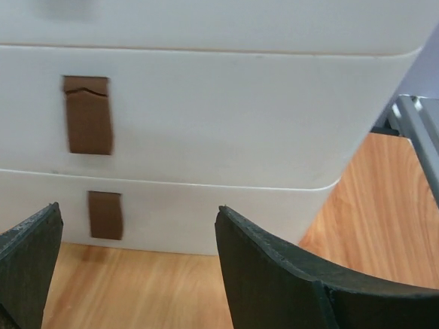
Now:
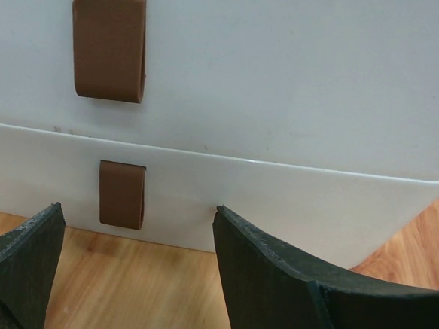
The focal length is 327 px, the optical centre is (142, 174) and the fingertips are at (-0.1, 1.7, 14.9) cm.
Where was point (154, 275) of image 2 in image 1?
[136, 274]
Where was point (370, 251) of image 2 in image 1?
[297, 241]
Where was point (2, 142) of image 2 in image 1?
[12, 183]
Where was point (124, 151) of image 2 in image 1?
[105, 184]
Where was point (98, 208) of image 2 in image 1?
[88, 225]
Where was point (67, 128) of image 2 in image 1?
[61, 170]
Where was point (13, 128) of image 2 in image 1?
[21, 172]
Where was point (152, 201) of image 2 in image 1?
[129, 218]
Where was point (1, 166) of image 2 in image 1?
[11, 200]
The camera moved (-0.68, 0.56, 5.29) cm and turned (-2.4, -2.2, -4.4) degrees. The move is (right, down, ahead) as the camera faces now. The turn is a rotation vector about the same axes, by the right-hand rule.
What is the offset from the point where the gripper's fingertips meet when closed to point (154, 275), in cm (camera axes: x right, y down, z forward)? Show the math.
Same point in image 1: (136, 274)
Lens distortion: small
Corrected for the turn = (136, 274) rotated by (2.4, 2.2, 4.4) degrees = (142, 259)
Shift in y = 259 - 275 = -16 px
Pixels from centre = 259 - 174 = 85 px
Depth = (focal length * move down - pixels from centre * move ahead) / shift = (327 * 0.56 - 85 * 5.29) / (-16) = (183.12 - 449.65) / (-16) = -266.53 / (-16) = 16.7 cm
Right of the camera = (x - centre x) * depth / focal length = (154 - 142) * 16.7 / 327 = 0.6 cm
Down from the camera = (y - centre y) * depth / focal length = (275 - 174) * 16.7 / 327 = 5.2 cm
Offset = (right, down, depth) - fingertips = (0.6, 5.2, 16.7) - (-0.1, 1.7, 14.9) = (0.7, 3.5, 1.8) cm
Is that point where the fingertips would close? no
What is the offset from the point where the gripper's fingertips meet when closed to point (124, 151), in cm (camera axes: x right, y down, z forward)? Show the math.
Same point in image 1: (105, 184)
Lens distortion: small
Corrected for the turn = (105, 184) rotated by (2.4, 2.2, 4.4) degrees = (118, 168)
Shift in y = 168 - 151 = 17 px
Pixels from centre = 168 - 174 = -6 px
Depth = (focal length * move down - pixels from centre * move ahead) / shift = (327 * 0.56 - (-6) * 5.29) / 17 = (183.12 - (-31.74)) / 17 = 214.86 / 17 = 12.6 cm
Right of the camera = (x - centre x) * depth / focal length = (124 - 142) * 12.6 / 327 = -0.7 cm
Down from the camera = (y - centre y) * depth / focal length = (151 - 174) * 12.6 / 327 = -0.9 cm
Offset = (right, down, depth) - fingertips = (-0.7, -0.9, 12.6) - (-0.1, 1.7, 14.9) = (-0.6, -2.6, -2.3) cm
Is that point where the fingertips would close? no
